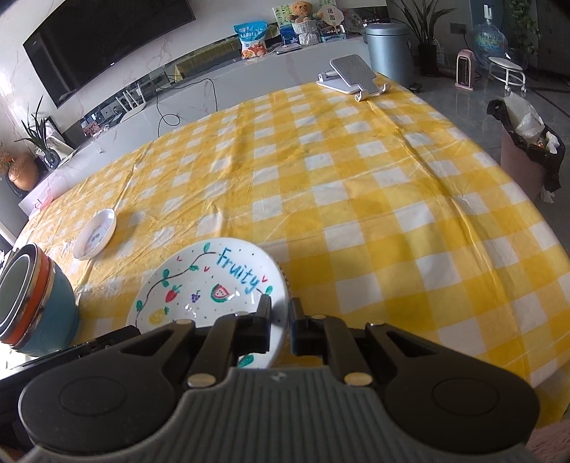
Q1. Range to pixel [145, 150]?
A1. It's about 19.1 inches away.

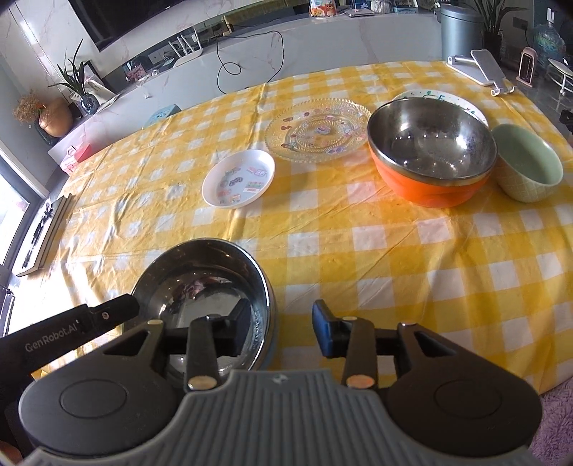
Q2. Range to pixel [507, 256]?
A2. It's about 7.1 inches away.

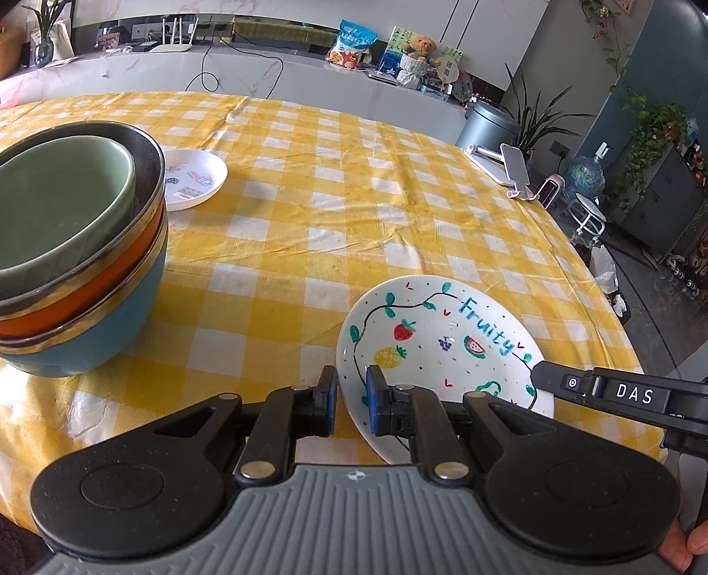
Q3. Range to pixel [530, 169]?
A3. It's about 72.0 inches away.

